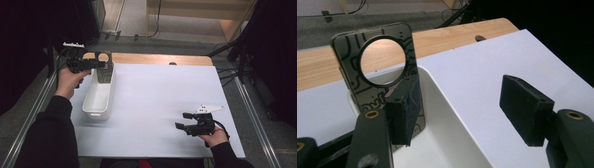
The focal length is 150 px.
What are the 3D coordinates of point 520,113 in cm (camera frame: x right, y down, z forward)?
(4.2, 1.7, 8.5)

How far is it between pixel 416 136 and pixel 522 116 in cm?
19.2

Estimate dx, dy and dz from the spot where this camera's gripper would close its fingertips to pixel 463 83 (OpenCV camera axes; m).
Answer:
(0.031, -0.007, 0.228)

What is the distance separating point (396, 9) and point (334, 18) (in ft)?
1.818

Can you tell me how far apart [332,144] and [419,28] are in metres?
1.523

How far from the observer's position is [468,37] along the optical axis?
0.486 m

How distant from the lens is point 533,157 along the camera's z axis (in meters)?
0.290

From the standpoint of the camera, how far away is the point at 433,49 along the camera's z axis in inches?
15.91

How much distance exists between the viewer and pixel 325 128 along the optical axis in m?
0.215

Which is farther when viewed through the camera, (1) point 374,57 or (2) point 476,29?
(2) point 476,29

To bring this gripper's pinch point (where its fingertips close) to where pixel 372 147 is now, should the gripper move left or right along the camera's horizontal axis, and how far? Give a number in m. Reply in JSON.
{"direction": "left", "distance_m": 0.035}

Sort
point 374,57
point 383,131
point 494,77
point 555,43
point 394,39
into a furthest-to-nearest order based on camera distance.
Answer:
point 555,43 > point 494,77 > point 374,57 > point 394,39 > point 383,131

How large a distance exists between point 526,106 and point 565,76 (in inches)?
21.61

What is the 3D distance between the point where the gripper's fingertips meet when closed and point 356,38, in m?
0.102

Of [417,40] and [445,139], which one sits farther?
[417,40]

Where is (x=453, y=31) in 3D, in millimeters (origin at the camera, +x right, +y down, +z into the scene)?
(28, -163, 476)

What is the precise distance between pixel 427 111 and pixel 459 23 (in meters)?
1.658

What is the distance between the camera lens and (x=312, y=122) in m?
0.215

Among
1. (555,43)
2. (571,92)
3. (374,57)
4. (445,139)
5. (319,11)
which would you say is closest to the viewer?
(445,139)

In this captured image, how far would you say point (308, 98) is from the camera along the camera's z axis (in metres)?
0.230

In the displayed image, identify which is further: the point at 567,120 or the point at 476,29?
the point at 476,29

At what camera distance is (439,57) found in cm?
36.3

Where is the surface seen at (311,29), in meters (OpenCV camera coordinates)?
(-0.961, -0.389, 1.085)

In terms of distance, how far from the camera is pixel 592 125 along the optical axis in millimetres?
60

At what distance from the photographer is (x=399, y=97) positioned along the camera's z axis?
0.246ft

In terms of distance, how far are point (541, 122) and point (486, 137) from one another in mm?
227

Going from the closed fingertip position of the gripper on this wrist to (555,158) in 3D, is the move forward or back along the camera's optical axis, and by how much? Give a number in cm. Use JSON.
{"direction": "back", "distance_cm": 4.7}
